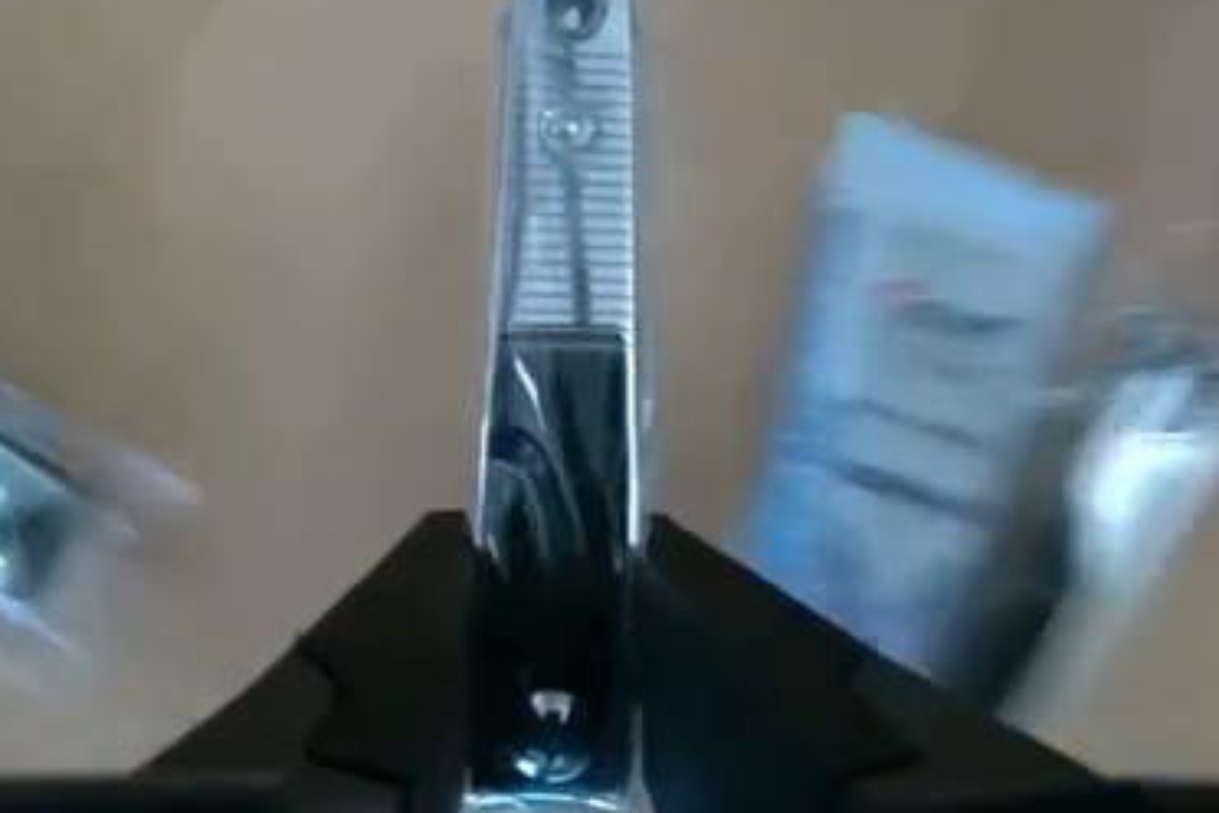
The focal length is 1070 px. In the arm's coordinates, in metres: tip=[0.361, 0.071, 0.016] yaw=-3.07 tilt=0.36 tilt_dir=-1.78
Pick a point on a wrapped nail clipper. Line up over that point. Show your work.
Wrapped nail clipper: pixel (565, 188)
Where the gripper would land: (556, 561)
Gap right in the picture ≈ 0.000 m
Gap up in the picture ≈ 0.037 m
Picture right, in the arm's axes = (cos(yaw), sin(yaw)) = (cos(-3.07), sin(-3.07)) = (-0.997, -0.072)
Picture up, in the arm's axes = (-sin(yaw), cos(yaw)) = (0.072, -0.997)
Move = gap right × picture right + gap up × picture up = 0.000 × (-0.997, -0.072) + 0.037 × (0.072, -0.997) = (0.003, -0.037) m
Goal = tip + move = (0.361, 0.071) + (0.003, -0.037) = (0.364, 0.034) m
Length of the move = √(0.003² + (-0.037)²) = 0.037 m
Lined up before the move (within 0.02 m)? 0.037 ≥ 0.02, so no
